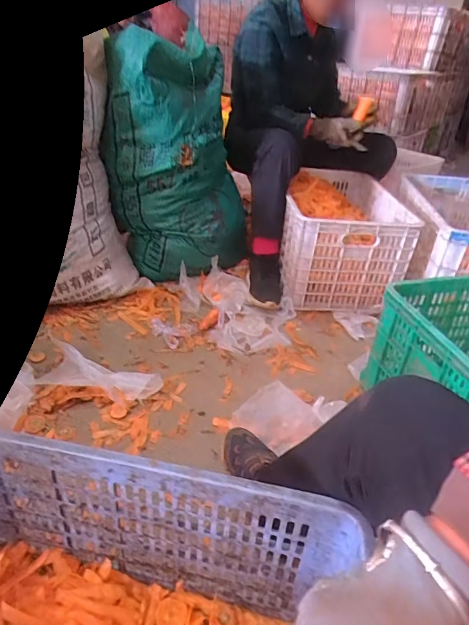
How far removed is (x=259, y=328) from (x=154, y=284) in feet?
1.196

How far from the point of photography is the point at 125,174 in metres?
1.185

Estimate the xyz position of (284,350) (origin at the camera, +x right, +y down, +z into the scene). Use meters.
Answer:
(0.126, 0.095, 1.107)

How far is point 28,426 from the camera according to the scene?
2.748 ft

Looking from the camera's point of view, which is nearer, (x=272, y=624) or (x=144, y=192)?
(x=272, y=624)

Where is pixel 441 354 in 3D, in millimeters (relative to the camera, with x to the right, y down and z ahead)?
(358, 73, 760)

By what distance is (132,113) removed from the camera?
109.4 cm

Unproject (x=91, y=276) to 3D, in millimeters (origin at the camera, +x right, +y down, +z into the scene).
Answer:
(-383, -96, 1181)

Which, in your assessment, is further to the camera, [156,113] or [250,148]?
[250,148]

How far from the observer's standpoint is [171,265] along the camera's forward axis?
1.299 metres

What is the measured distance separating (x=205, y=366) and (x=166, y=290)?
34.7 cm

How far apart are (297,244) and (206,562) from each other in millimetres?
820

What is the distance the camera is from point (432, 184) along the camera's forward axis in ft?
5.070

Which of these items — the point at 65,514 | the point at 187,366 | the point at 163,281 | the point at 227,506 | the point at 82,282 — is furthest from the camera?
the point at 163,281

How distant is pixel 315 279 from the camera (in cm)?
121.9

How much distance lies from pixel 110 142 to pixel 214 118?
282mm

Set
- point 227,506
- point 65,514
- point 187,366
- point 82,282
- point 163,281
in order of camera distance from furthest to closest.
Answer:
point 163,281 → point 82,282 → point 187,366 → point 65,514 → point 227,506

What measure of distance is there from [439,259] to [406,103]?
55.60 inches

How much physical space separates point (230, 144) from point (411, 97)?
128.6cm

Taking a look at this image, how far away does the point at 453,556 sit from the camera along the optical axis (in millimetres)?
251

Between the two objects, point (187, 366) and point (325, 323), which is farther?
point (325, 323)

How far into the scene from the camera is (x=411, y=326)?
0.830 metres

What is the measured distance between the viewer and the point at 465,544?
254 mm
